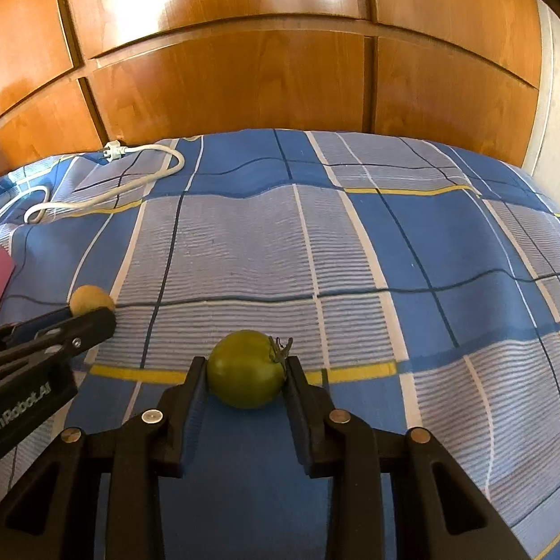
Operator: Give me the depth of the green tomato seen at (244,374).
Robot: About 3.9 in.
Operator: Does the green tomato seen at (244,374) measure wider than 0.7 in across? Return a boolean.
Robot: True
